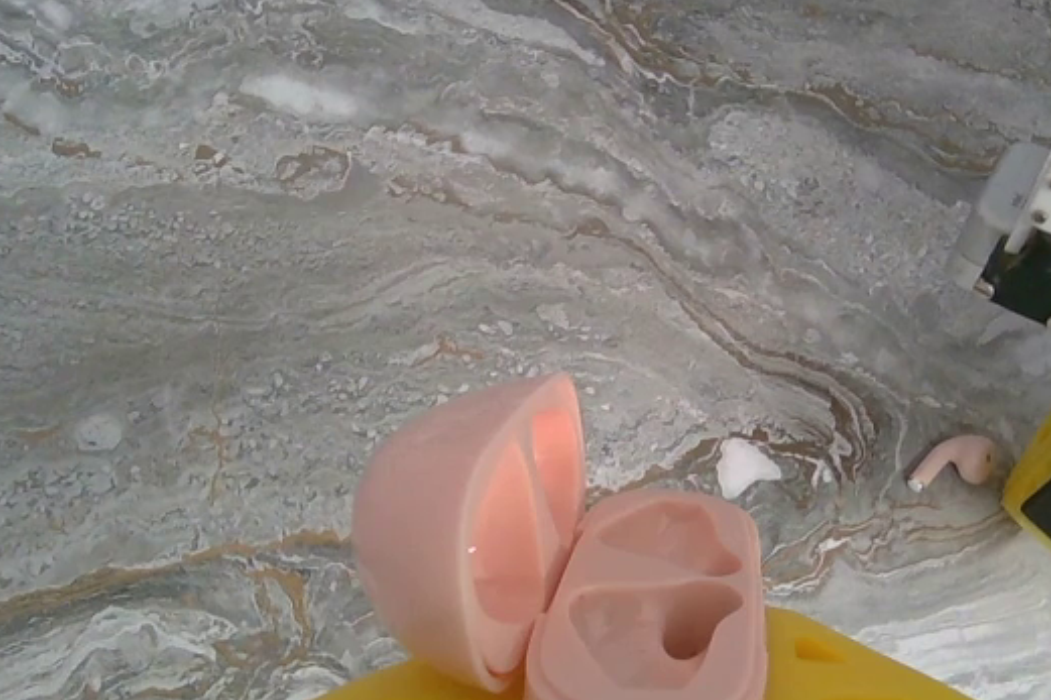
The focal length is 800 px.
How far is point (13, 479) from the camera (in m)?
0.194
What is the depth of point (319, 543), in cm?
20.9
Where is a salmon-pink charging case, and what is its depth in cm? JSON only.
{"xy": [628, 604], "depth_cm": 7.4}
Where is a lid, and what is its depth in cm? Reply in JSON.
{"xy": [466, 509], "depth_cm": 6.4}
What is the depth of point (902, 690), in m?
0.072
